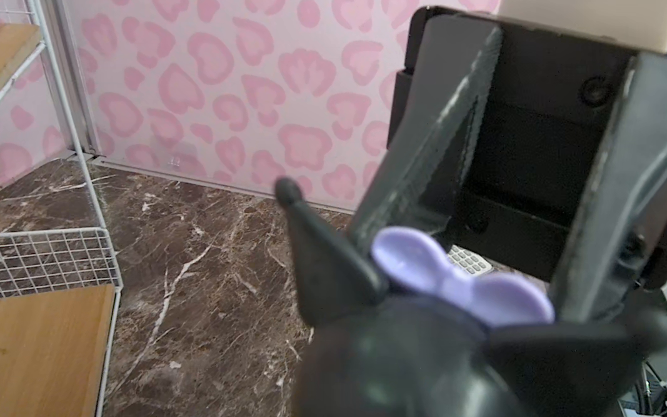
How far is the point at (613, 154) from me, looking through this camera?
7.5 centimetres.

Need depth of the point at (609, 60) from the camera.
9.6 centimetres.

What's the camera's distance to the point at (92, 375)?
40.5 centimetres.

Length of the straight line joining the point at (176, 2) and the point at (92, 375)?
48.7 centimetres.

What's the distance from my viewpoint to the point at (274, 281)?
52.5 centimetres.

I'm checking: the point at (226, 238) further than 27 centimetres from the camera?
Yes.

